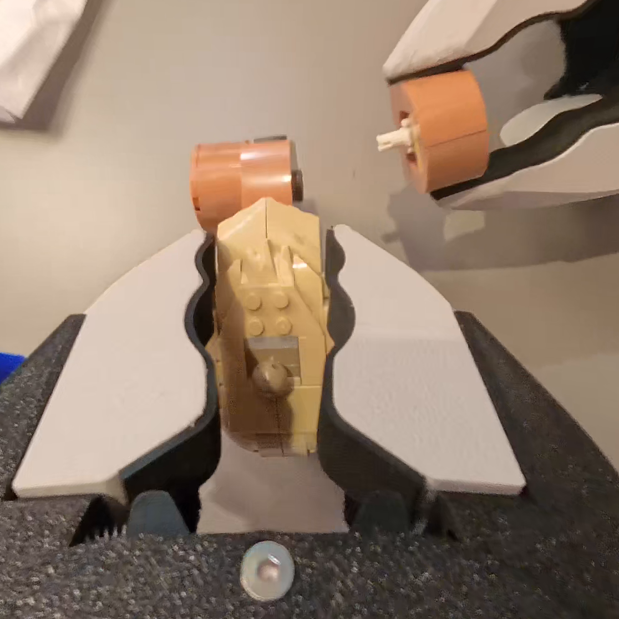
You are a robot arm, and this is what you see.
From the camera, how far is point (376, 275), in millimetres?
About 106 millimetres.
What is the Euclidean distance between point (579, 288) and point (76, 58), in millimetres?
About 281 millimetres.
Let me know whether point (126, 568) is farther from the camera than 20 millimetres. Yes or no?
Yes.
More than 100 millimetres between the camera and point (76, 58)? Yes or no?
Yes.
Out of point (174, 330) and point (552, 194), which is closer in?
Point (174, 330).
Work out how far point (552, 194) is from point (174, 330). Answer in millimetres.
About 113 millimetres.
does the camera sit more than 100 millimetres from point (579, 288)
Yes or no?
Yes.
